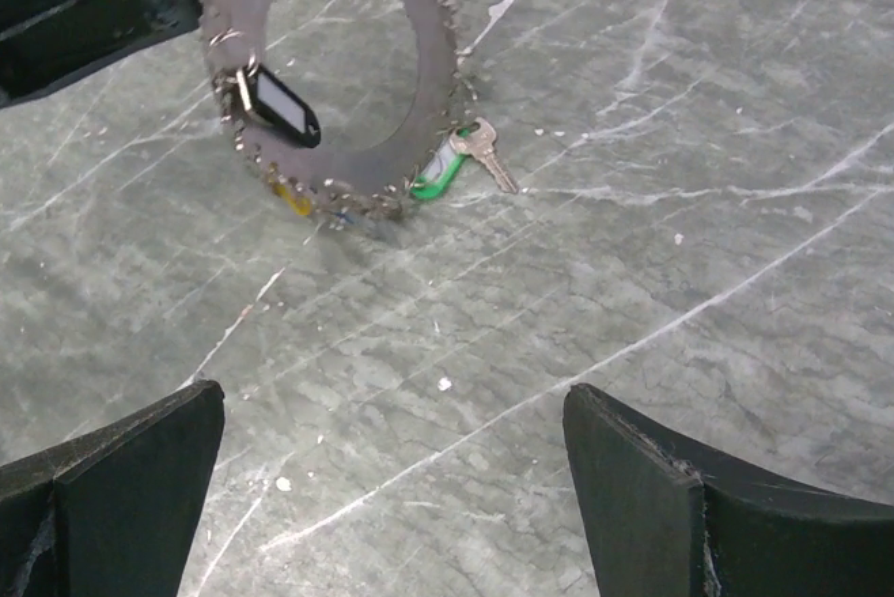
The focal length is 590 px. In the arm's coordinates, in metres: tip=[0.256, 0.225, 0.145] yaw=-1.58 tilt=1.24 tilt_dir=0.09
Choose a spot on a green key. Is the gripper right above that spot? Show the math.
Green key: at (440, 161)
Spot straight below the gripper: (486, 459)
Error right in the image ≈ -0.018 m
Error up in the image ≈ 0.161 m
Image right, in the arm's axes = (cos(yaw), sin(yaw)) = (cos(-1.58), sin(-1.58)) = (-0.009, -1.000)
Image up, in the arm's axes = (-sin(yaw), cos(yaw)) = (1.000, -0.009)
Move = error right * image right + error up * image up = -0.018 * (-0.009, -1.000) + 0.161 * (1.000, -0.009) = (0.161, 0.017) m
Target = tip + move = (0.256, 0.225) + (0.161, 0.017) = (0.417, 0.242) m
Distance to move = sqrt(0.161^2 + 0.017^2) = 0.162 m
Lined up (within 0.02 m)? 0.162 >= 0.02, so no
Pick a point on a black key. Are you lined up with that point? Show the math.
Black key: at (285, 110)
Spot straight below the gripper: (486, 459)
Error right in the image ≈ -0.067 m
Error up in the image ≈ 0.140 m
Image right, in the arm's axes = (cos(yaw), sin(yaw)) = (cos(-1.58), sin(-1.58)) = (-0.009, -1.000)
Image up, in the arm's axes = (-sin(yaw), cos(yaw)) = (1.000, -0.009)
Move = error right * image right + error up * image up = -0.067 * (-0.009, -1.000) + 0.140 * (1.000, -0.009) = (0.141, 0.066) m
Target = tip + move = (0.256, 0.225) + (0.141, 0.066) = (0.397, 0.291) m
Distance to move = sqrt(0.141^2 + 0.066^2) = 0.156 m
Lined up (within 0.02 m)? 0.156 >= 0.02, so no
